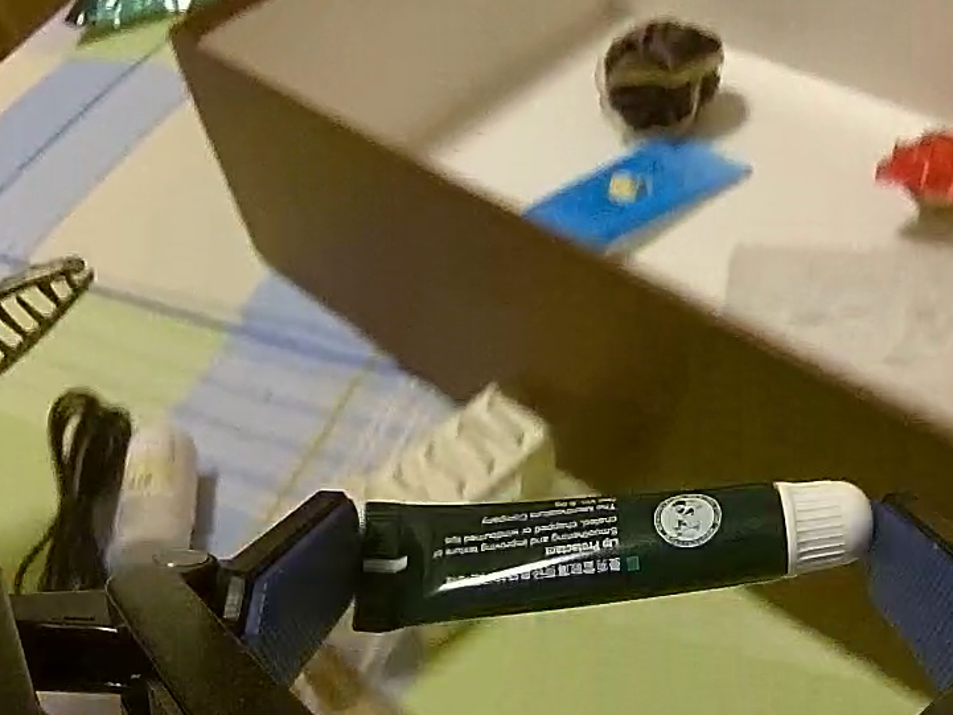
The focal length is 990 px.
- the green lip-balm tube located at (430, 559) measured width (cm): 1.4
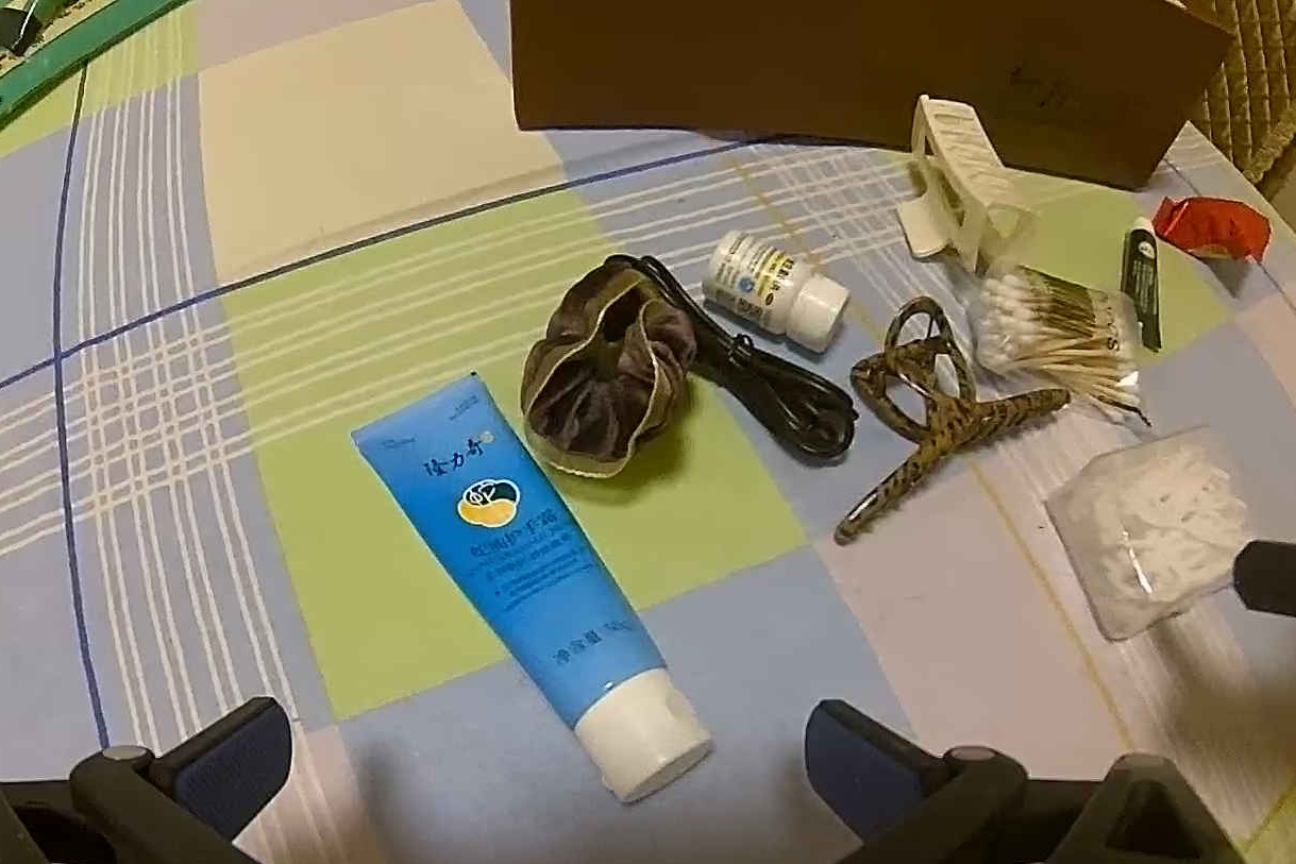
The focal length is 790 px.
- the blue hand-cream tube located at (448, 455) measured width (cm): 3.4
